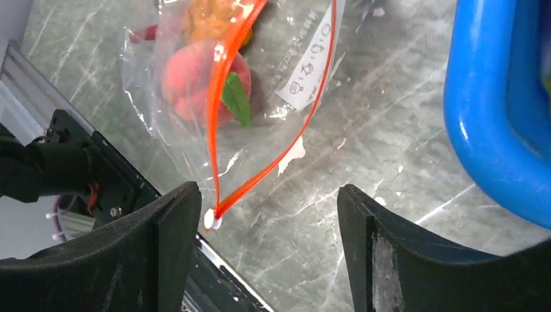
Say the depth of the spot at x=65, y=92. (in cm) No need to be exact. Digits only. 48
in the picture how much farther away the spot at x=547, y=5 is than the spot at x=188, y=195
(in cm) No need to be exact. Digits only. 5
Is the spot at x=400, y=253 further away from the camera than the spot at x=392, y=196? Nope.
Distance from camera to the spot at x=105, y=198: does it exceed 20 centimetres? Yep.
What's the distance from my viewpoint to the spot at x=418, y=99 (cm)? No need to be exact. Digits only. 24
